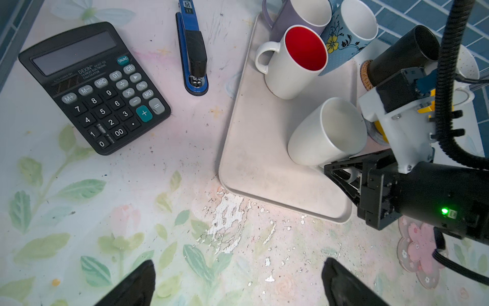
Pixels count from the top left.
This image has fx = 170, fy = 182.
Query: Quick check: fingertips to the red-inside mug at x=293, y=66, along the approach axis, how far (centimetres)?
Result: 25.0
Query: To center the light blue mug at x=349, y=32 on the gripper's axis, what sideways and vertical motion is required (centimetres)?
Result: 19.2 right and 14.8 up
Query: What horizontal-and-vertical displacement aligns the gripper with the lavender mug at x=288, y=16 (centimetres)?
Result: 9.3 right and 17.3 up
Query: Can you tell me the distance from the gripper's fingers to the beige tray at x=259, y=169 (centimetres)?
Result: 22.1
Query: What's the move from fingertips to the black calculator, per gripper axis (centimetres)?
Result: 20.1 left, 7.3 up and 20.4 forward
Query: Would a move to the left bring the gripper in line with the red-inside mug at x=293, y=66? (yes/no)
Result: No.
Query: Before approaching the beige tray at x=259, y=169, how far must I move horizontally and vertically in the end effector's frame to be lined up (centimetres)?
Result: 4.1 right and 5.5 down
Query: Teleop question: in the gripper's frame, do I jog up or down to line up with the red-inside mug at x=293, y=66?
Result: up
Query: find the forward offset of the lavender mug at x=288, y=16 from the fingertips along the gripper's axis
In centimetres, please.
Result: 31.4
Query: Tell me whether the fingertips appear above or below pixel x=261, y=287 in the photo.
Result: Above.
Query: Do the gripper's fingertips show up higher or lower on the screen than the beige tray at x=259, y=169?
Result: Lower.
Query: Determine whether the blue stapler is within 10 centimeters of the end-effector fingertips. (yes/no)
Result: No.
